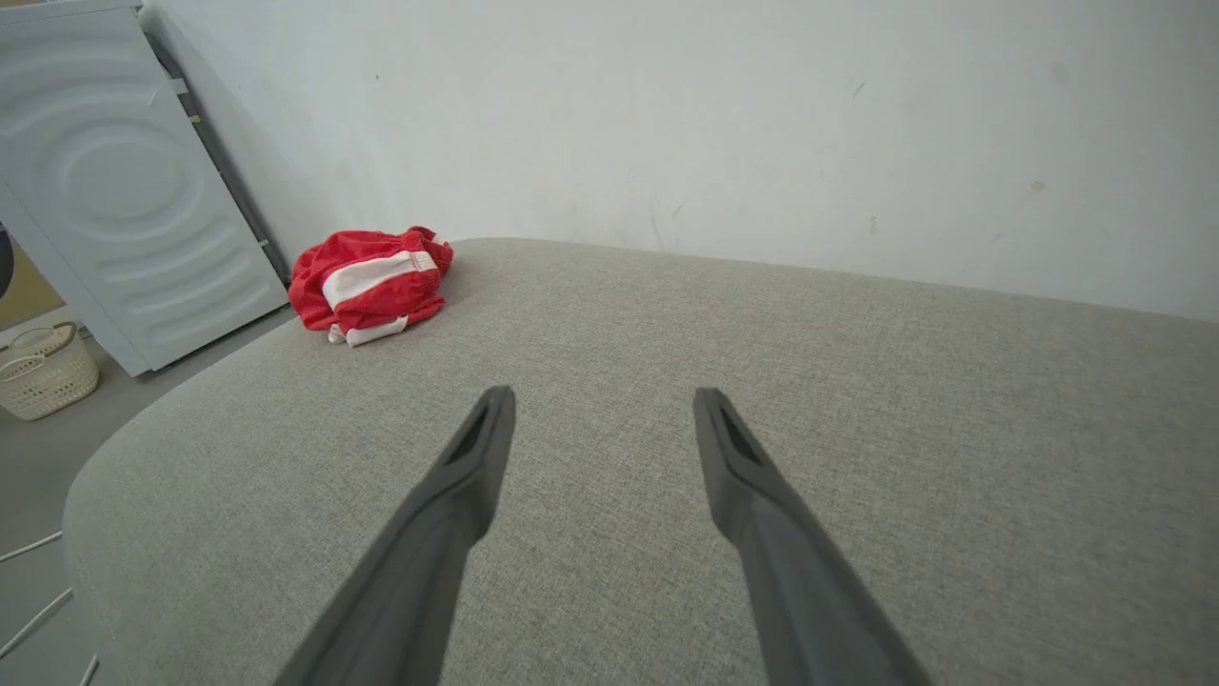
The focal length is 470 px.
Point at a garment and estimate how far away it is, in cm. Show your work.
Location: (366, 277)
Opposite edges: (288, 292), (439, 283)
Size in pixels = √((439 − 288)² + (292 − 283)²) = 151 px
Physical size ≈ 13.0 cm
Depth = focal length × physical size ÷ size in pixels = 470 × 13.0 ÷ 151 = 40.5 cm
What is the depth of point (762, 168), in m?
0.512
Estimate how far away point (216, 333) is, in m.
1.491
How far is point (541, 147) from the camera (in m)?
0.677
